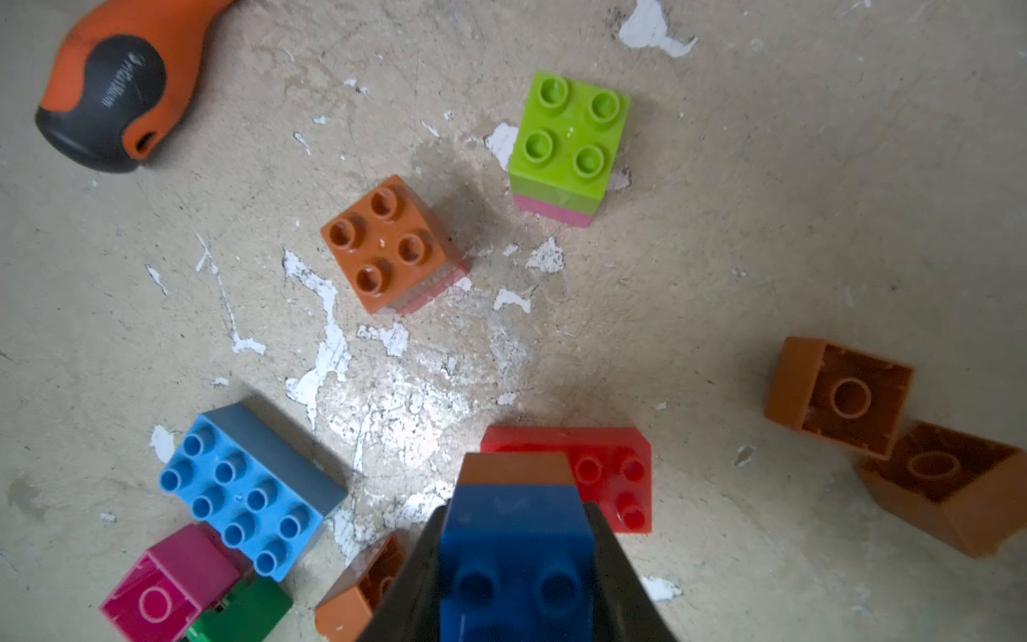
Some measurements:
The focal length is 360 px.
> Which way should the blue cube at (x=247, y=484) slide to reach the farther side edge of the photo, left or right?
right
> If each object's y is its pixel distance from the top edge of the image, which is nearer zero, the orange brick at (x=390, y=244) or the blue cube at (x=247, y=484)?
the orange brick
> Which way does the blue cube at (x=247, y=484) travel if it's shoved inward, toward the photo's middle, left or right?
right
